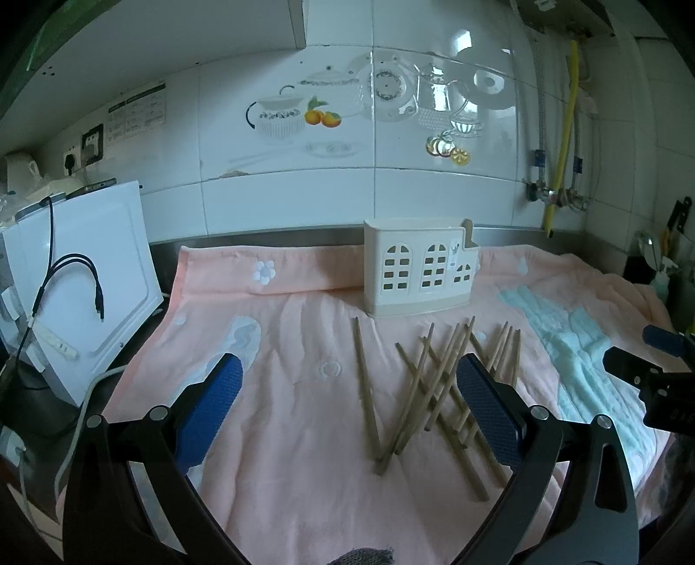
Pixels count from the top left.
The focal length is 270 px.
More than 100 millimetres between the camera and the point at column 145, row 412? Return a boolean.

true

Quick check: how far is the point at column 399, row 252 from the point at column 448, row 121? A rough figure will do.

302 millimetres

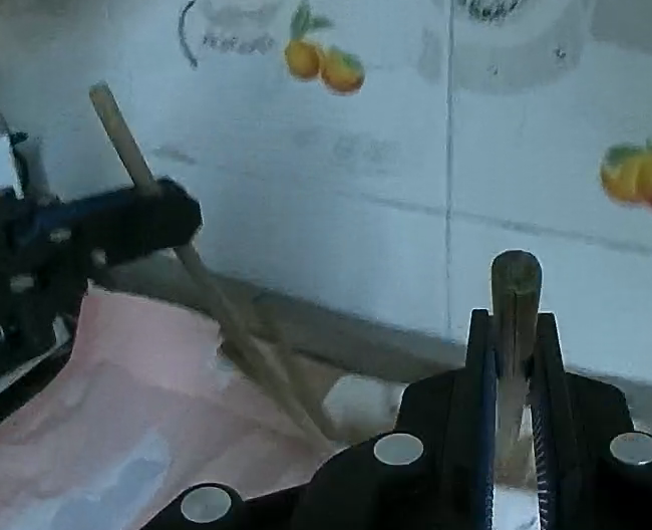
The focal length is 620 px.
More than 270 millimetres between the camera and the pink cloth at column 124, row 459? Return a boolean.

true

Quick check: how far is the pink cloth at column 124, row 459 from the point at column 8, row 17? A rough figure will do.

483 millimetres

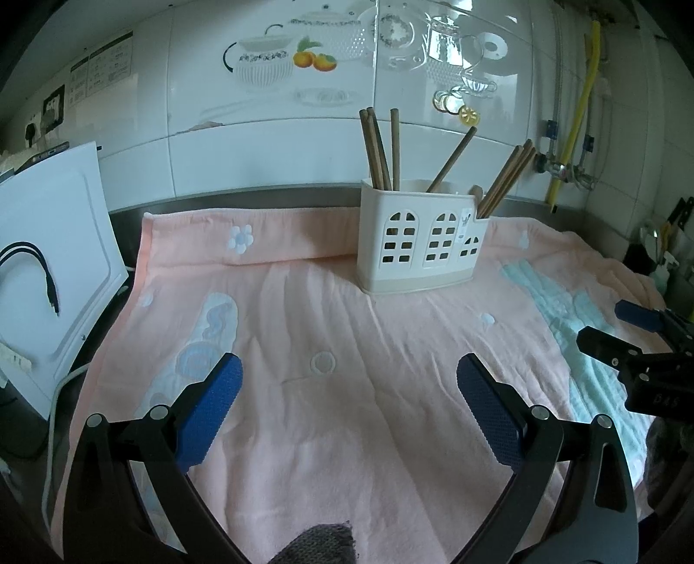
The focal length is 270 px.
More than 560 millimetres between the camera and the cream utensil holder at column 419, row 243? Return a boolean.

false

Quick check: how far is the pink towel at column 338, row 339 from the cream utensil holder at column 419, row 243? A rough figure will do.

157 millimetres

